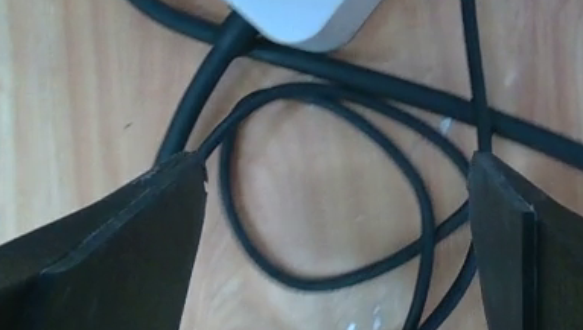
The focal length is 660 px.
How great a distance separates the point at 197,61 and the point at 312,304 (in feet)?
0.27

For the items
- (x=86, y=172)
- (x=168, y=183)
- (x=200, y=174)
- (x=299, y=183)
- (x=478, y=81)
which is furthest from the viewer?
(x=86, y=172)

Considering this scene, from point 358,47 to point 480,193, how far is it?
0.07m

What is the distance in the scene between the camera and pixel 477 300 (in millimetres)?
183

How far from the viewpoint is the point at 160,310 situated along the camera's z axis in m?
0.12

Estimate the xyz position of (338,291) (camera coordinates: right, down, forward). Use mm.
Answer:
(14, 36, 196)

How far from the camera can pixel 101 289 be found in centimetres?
9.7

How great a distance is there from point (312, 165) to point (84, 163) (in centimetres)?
7.7

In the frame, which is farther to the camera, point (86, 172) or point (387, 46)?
point (86, 172)

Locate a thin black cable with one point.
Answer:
(426, 224)

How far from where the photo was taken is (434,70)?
17.8cm

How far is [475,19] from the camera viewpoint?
0.17 meters

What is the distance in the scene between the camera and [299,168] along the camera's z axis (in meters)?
0.20

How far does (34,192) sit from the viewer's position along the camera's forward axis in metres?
0.23

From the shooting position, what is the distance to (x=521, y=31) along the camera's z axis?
169mm

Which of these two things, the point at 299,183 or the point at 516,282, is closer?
the point at 516,282

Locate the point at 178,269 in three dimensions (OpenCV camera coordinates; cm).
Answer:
(-2.2, 2.0, 13.6)

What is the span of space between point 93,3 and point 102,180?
5.6 centimetres
